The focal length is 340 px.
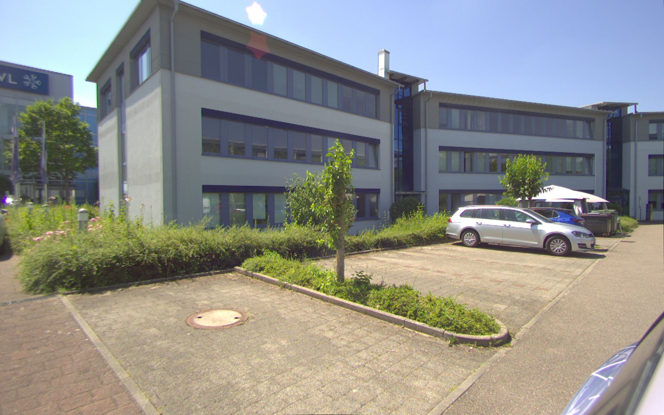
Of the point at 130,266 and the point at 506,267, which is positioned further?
the point at 506,267

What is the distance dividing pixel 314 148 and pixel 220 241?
12.9m

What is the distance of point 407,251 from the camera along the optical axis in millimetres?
10506

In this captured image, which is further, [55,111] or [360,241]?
[55,111]

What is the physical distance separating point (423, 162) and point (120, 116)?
19819 mm

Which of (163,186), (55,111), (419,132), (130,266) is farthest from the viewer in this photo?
(55,111)

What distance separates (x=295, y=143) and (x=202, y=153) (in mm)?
5243

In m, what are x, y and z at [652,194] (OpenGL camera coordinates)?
(30.48, 0.82, -32.25)

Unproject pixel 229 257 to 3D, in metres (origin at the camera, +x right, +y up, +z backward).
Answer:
(-2.07, -1.08, -7.22)

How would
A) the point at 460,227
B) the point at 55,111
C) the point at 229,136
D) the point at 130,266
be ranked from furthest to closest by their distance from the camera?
1. the point at 55,111
2. the point at 229,136
3. the point at 460,227
4. the point at 130,266

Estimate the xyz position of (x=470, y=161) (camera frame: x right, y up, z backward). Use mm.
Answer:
(11620, 3271, -27819)

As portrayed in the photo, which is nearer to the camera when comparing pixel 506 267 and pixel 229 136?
pixel 506 267

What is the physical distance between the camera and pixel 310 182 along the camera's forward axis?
524 cm

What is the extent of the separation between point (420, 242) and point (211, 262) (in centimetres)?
773

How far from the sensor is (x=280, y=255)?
687cm

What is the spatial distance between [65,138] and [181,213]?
25051 millimetres

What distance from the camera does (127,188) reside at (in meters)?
17.7

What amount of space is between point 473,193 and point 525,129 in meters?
7.40

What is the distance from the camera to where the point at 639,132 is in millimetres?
32185

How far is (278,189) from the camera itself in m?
17.4

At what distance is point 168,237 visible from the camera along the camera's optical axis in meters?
6.97

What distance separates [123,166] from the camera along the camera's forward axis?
763 inches

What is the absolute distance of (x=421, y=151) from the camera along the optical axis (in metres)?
25.6
